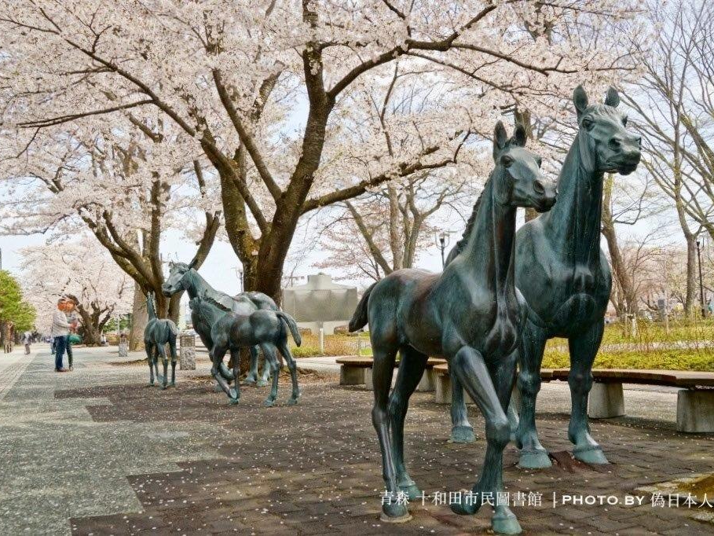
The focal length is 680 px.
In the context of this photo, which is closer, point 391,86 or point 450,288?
point 450,288

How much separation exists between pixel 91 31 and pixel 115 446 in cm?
781

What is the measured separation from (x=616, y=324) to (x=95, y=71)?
1374 centimetres

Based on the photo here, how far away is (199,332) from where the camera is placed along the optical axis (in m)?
11.8

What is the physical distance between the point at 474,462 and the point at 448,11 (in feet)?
27.7

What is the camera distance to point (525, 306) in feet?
13.6

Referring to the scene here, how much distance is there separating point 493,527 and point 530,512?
1.71ft

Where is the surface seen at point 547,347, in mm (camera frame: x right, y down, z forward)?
(4615, 1936, 16456)

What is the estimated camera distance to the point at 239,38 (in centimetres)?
1353

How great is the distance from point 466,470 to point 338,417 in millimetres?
3508

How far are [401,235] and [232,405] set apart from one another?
2975 centimetres

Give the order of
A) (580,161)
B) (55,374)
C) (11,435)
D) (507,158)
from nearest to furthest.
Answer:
1. (507,158)
2. (580,161)
3. (11,435)
4. (55,374)

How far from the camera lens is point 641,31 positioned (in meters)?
12.5

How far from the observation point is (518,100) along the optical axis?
1334cm

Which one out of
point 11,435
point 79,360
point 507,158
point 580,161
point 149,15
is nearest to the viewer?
point 507,158

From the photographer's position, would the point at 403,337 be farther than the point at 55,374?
No

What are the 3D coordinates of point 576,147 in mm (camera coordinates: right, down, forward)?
(1740, -957, 5378)

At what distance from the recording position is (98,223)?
22.6 m

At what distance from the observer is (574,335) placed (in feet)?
18.2

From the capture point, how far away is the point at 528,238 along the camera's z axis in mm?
5649

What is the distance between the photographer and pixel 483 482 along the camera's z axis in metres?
3.77

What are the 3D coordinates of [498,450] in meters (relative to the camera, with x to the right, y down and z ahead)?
(0.76, 0.99, 3.67)
